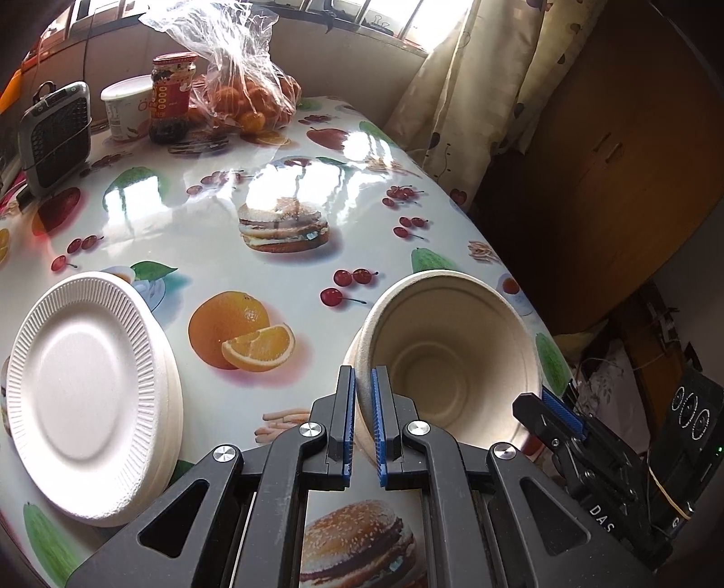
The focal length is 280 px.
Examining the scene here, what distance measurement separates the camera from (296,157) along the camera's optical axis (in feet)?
1.138

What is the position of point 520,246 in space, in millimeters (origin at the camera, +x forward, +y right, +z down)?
(898, 597, -213)

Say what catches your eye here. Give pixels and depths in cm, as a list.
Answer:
- fruit-print table (281,272): 23.6 cm
- tan paper bowl (446,358): 19.0 cm

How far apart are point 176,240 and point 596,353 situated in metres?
1.335

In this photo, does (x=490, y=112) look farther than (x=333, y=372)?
Yes

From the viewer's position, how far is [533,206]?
0.817 meters

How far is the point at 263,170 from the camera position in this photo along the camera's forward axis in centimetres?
30.5

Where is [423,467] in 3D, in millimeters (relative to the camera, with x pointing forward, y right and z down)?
(70, 19, 48)

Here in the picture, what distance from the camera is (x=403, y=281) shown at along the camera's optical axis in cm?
15.2

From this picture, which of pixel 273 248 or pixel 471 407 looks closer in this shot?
pixel 471 407

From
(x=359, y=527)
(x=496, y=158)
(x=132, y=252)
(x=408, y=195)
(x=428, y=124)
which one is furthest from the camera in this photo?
(x=496, y=158)

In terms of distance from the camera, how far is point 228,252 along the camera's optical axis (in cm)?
22.6

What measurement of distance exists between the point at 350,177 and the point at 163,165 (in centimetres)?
25.7

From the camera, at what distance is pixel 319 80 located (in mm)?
509

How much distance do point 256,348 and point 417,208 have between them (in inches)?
11.38

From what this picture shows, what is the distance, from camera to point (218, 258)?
0.718ft

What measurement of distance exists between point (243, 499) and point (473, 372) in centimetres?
17.1

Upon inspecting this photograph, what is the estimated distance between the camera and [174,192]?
0.238 metres
